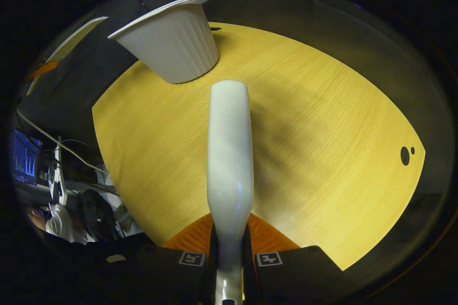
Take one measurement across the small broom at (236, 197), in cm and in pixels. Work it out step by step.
Actual size ~ 3.4 cm
Edge pixels: (207, 197), (253, 197)
Size in the image = 253 - 207 = 46 px
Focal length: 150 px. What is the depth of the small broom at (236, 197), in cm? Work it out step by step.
Distance = focal length * actual size / size in the image = 150 * 3.4 / 46 = 11.1 cm
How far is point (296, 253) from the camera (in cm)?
6.3
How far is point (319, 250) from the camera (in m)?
0.060
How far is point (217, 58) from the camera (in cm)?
30.7
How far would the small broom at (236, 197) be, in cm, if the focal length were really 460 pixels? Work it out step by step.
Distance = focal length * actual size / size in the image = 460 * 3.4 / 46 = 34.0 cm
